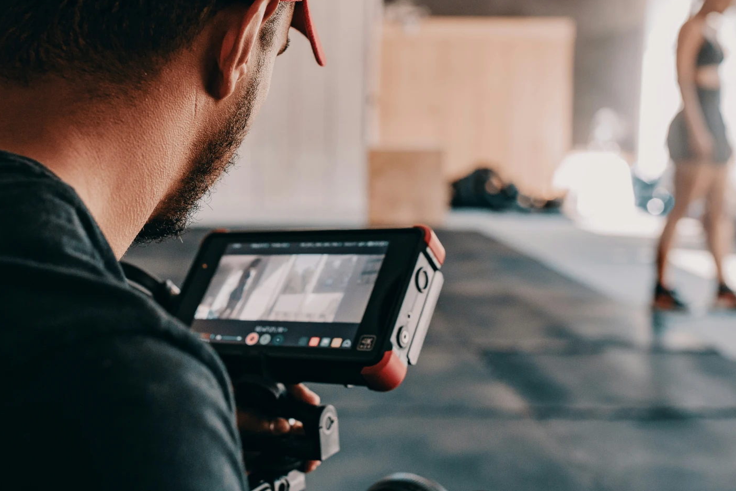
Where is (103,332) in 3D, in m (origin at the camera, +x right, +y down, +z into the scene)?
(-0.11, 0.04, 0.37)

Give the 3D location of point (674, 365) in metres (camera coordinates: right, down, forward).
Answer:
(0.98, 0.38, 2.95)

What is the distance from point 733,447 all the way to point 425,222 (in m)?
4.05

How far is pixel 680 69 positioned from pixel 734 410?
5.58ft

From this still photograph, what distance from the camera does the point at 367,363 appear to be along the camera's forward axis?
0.70 meters

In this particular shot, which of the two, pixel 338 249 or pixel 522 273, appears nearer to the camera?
pixel 338 249

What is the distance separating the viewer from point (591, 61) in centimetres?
968

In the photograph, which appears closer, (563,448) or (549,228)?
(563,448)

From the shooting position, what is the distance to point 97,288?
15.1 inches

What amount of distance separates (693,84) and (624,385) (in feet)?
5.09

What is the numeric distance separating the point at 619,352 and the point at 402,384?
788 mm

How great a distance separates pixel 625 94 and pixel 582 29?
135 centimetres

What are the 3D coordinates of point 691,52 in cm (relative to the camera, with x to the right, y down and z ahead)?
(132, -79, 366)

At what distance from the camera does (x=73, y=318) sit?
37 centimetres

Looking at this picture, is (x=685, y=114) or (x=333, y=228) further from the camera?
(x=685, y=114)

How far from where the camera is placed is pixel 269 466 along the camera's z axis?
0.76 meters

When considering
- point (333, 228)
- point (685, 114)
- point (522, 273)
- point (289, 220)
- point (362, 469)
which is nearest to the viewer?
point (333, 228)

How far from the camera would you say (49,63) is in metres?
0.50

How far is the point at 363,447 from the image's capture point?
2174 mm

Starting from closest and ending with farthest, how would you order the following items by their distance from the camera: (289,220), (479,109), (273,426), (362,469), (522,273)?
1. (273,426)
2. (362,469)
3. (522,273)
4. (289,220)
5. (479,109)

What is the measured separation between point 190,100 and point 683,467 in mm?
1888

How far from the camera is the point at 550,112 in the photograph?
9002 mm

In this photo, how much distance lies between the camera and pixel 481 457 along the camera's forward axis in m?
2.14
